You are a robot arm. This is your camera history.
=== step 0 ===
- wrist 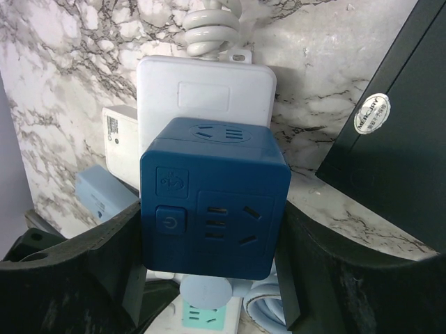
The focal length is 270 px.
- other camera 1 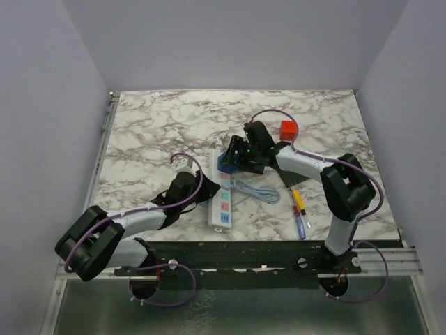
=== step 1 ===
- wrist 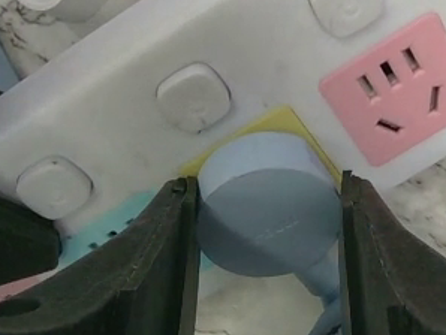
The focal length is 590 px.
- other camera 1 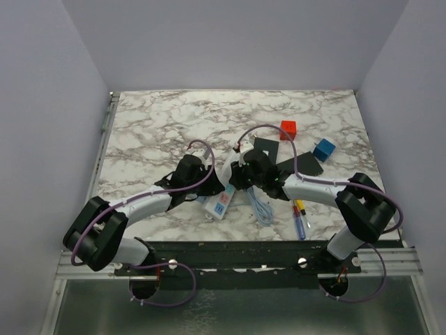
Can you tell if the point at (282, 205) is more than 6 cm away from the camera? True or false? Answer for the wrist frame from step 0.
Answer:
True
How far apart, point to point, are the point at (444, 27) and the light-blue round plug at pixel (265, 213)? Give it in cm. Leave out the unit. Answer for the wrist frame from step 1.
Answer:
6.1
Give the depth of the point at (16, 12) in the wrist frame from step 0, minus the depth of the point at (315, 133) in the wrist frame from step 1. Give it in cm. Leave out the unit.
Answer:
20.5
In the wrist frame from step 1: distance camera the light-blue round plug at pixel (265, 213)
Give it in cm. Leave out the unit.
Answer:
13.8
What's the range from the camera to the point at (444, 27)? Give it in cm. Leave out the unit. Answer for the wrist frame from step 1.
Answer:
13.1
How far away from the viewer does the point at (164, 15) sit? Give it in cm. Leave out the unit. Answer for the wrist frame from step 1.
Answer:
13.2
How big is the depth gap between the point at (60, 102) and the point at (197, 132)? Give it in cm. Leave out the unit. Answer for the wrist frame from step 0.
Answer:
22.1
